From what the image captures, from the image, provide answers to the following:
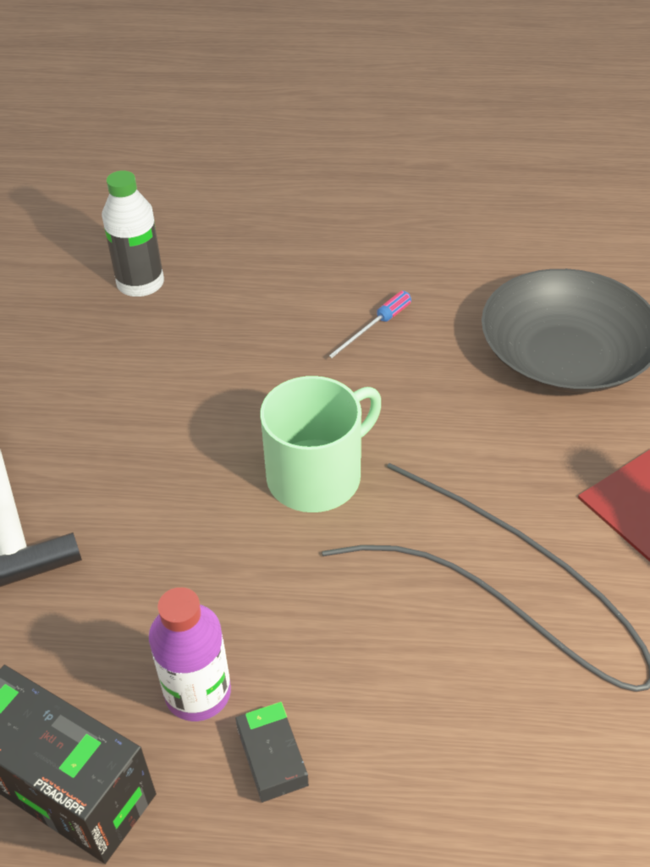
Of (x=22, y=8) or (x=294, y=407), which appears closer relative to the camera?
(x=294, y=407)

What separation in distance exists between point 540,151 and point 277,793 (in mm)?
918

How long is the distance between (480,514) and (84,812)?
442mm

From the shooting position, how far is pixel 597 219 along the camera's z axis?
1272 millimetres

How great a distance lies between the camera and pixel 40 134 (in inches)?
55.98

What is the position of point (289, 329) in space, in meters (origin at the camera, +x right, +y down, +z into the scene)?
(-0.038, -0.113, 1.151)

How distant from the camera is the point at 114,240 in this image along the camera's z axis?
1.140m

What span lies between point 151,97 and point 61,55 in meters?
0.192

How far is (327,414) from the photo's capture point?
100.6cm

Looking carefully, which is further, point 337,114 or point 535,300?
point 337,114

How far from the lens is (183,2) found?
167.1 cm

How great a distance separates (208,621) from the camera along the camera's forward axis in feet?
2.576

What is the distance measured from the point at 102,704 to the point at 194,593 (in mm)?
155

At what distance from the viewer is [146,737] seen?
0.834 metres

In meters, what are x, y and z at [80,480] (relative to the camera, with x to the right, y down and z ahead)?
(-0.234, 0.045, 1.013)

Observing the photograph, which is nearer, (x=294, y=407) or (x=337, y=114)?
(x=294, y=407)

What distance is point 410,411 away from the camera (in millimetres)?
1065

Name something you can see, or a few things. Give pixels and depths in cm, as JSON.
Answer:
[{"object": "box", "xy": [69, 767], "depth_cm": 73.2}]
